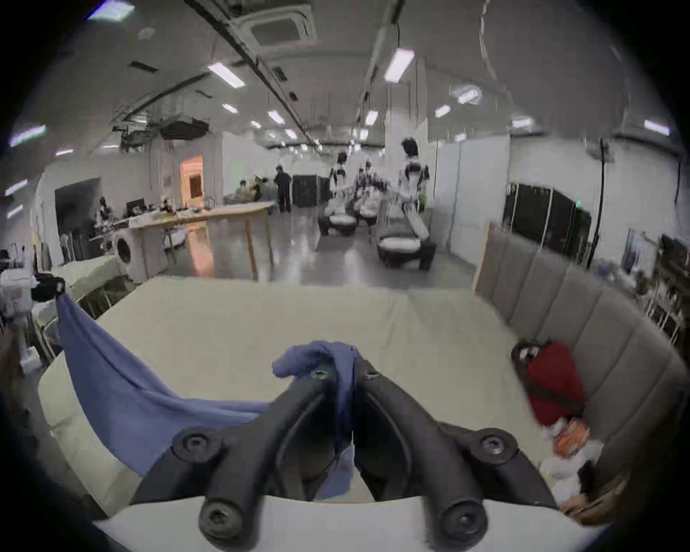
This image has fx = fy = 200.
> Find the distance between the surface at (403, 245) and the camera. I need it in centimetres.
It's roughly 223.8cm from the lens.
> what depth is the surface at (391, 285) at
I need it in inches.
Looks like 78.3in.
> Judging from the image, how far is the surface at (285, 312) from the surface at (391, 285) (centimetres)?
Somewhere around 140.5cm.
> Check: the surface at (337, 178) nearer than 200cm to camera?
No
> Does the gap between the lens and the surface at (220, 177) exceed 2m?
Yes
